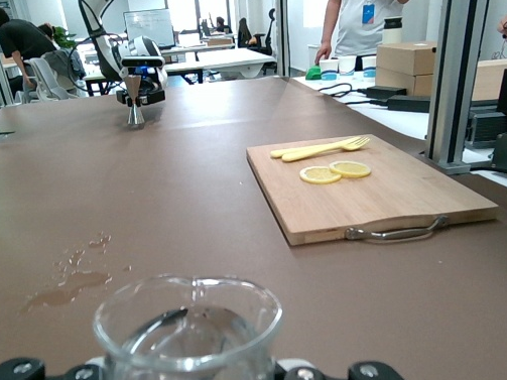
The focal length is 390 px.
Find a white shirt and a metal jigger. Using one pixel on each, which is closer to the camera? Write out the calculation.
White shirt: at (359, 37), depth ~ 198.7 cm
Metal jigger: at (133, 81), depth ~ 95.9 cm
Compare the depths: 95.9 < 198.7
Answer: metal jigger
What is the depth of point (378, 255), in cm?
39.1
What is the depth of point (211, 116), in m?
1.063
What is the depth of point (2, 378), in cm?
9.8
